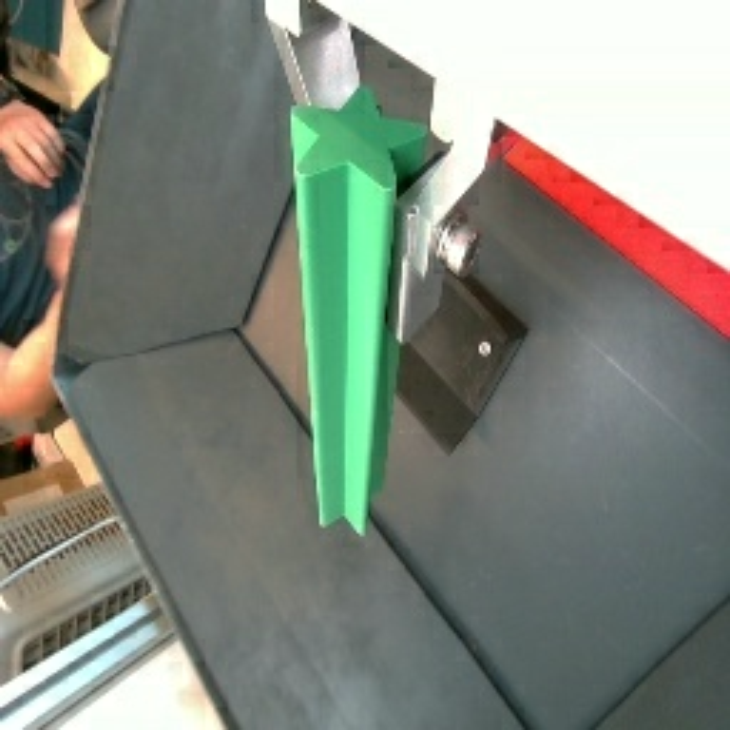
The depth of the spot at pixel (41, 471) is 215 centimetres.
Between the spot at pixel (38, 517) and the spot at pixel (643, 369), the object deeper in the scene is the spot at pixel (38, 517).
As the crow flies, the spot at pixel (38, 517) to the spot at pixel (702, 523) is 159 centimetres.
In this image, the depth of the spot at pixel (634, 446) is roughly 36 centimetres.
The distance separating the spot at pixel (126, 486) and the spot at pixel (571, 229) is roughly 51 centimetres.
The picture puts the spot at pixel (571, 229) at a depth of 37 centimetres.
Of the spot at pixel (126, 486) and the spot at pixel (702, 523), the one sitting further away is the spot at pixel (126, 486).
